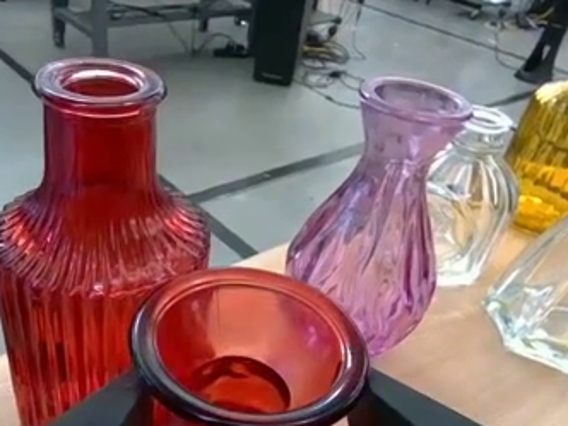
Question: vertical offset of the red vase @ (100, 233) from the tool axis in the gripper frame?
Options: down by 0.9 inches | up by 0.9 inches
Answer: up by 0.9 inches

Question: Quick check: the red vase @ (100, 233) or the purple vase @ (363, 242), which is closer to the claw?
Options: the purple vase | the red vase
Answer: the red vase

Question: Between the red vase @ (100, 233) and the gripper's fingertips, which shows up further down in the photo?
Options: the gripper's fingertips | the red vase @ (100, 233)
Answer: the gripper's fingertips

